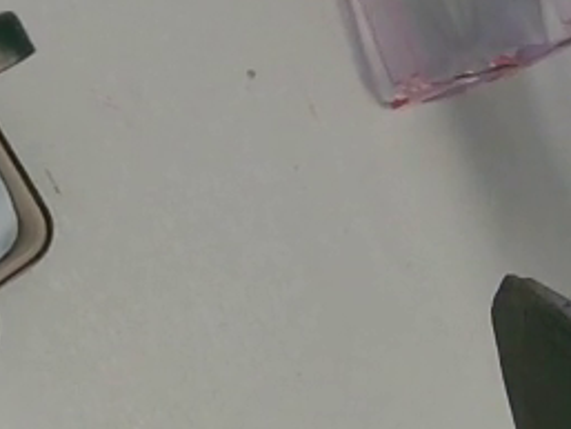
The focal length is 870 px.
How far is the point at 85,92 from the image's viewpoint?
334 mm

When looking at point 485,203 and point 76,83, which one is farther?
point 485,203

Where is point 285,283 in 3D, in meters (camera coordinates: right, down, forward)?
(0.000, 0.030, 0.387)

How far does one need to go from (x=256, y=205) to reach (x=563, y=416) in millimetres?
267

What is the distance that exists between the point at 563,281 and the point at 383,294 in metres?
0.14

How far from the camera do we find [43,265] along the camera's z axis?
32.0 cm

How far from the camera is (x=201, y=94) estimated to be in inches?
14.41

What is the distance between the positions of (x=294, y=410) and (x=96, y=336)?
0.10 metres

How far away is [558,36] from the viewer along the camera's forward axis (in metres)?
0.52

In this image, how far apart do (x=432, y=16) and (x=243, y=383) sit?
21.6 cm

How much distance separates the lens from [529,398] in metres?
0.13

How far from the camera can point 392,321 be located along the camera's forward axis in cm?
42.4

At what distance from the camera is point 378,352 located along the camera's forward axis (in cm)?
41.8

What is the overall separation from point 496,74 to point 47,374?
0.968ft

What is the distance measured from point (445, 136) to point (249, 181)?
0.13 m

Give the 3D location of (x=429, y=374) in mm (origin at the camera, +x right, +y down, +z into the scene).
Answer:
(71, 79, 439)

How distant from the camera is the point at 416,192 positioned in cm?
44.0

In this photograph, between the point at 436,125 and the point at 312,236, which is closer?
the point at 312,236

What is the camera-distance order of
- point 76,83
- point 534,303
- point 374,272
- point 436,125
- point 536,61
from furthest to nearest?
1. point 536,61
2. point 436,125
3. point 374,272
4. point 76,83
5. point 534,303

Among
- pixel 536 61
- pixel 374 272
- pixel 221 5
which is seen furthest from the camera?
pixel 536 61

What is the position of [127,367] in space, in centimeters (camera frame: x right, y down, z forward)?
(-6.2, 5.9, 33.8)

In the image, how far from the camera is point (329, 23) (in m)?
0.41

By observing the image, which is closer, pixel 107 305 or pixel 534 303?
pixel 534 303
